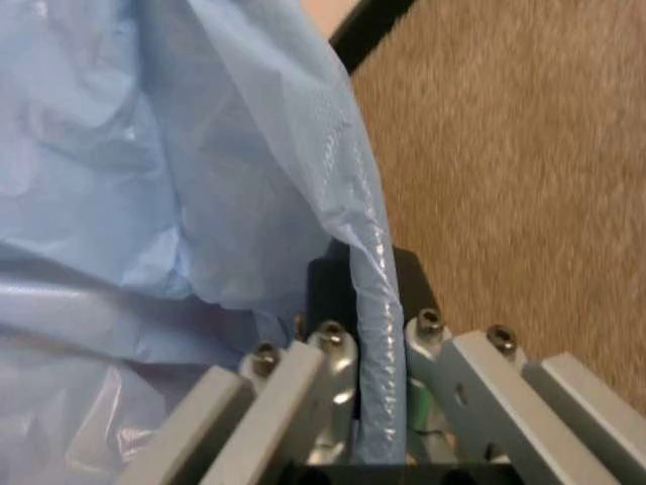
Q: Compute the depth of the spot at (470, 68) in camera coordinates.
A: Roughly 31 centimeters.
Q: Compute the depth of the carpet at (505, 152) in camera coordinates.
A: Roughly 28 centimeters.
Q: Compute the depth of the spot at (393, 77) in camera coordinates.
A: Roughly 36 centimeters.
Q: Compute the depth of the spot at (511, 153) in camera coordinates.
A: Roughly 28 centimeters.
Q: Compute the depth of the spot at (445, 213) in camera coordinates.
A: Roughly 30 centimeters.
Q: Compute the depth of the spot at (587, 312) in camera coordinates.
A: Roughly 22 centimeters.
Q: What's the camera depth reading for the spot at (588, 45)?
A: Roughly 26 centimeters.
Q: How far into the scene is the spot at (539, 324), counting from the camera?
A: Roughly 24 centimeters.
